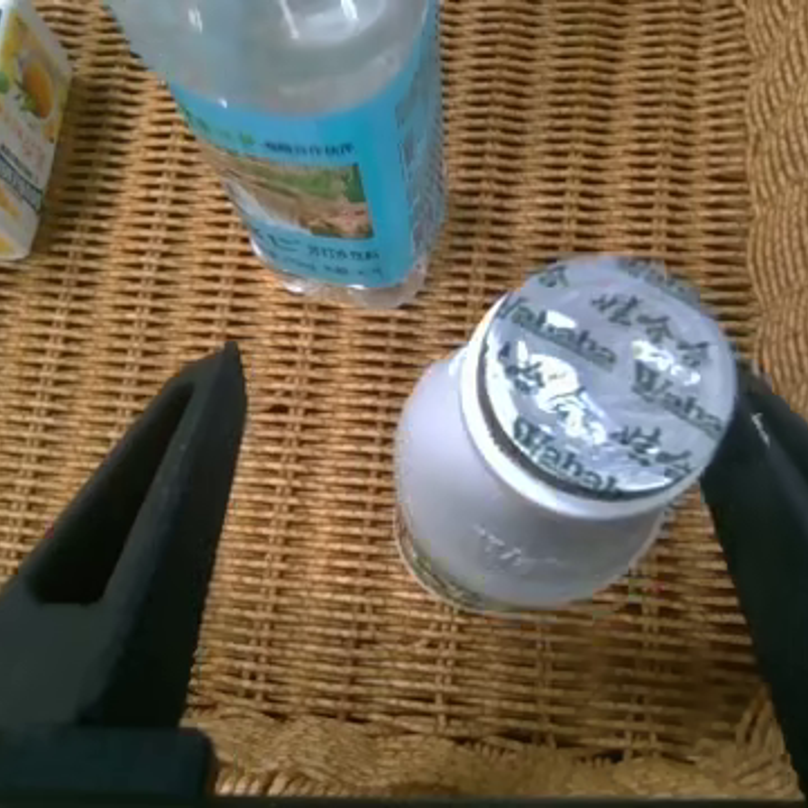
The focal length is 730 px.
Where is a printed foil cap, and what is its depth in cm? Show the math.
Pixel: (604, 355)
Opposite edges: (479, 378), (735, 378)
Apparent size = 735 - 479 = 256 px
Physical size: about 3.4 cm
Distance from the camera = focal length * physical size / apparent size = 730 * 3.4 / 256 = 9.7 cm
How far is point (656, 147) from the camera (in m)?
0.27
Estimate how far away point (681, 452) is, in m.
0.09
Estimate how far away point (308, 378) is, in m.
0.25
